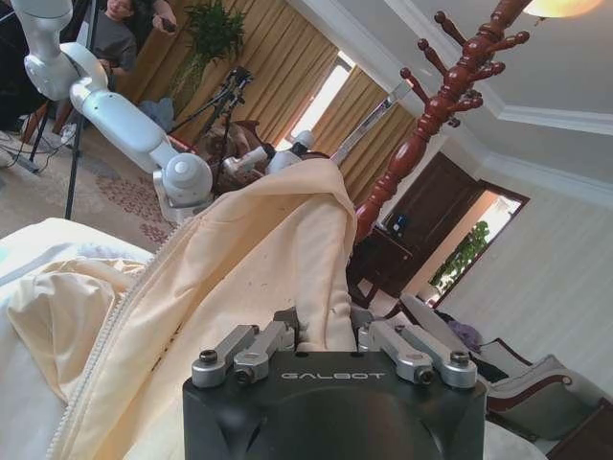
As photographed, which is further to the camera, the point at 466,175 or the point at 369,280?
the point at 466,175

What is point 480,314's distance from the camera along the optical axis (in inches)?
165.29

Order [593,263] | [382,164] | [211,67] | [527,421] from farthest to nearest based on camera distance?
1. [382,164]
2. [211,67]
3. [593,263]
4. [527,421]

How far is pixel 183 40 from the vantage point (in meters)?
4.286

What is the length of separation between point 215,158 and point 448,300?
3263mm

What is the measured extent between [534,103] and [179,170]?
3.876 metres

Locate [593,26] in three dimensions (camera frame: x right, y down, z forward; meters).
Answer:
(1.752, -1.243, 2.242)

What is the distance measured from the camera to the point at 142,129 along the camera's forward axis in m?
0.665

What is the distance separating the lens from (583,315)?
3.339 metres

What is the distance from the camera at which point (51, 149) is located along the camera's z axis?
8.017ft

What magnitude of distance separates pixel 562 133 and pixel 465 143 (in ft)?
5.845

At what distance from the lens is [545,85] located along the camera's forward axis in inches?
122.77

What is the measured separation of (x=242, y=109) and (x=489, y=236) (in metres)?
3.569

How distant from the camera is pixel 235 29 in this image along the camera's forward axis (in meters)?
4.200

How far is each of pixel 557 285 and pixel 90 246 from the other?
416.1 cm

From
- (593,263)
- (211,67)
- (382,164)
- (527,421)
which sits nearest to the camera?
(527,421)

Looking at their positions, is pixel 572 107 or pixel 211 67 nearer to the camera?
pixel 572 107

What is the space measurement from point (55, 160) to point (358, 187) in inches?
159.70

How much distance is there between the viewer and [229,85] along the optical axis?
3.208 metres

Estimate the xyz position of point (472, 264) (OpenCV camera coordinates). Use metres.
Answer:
(2.122, 0.402, 4.650)

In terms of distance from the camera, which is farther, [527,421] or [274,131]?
[274,131]

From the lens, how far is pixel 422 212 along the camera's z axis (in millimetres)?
5239

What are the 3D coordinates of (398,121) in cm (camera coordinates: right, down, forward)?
(139.5, -161.0, 539.8)
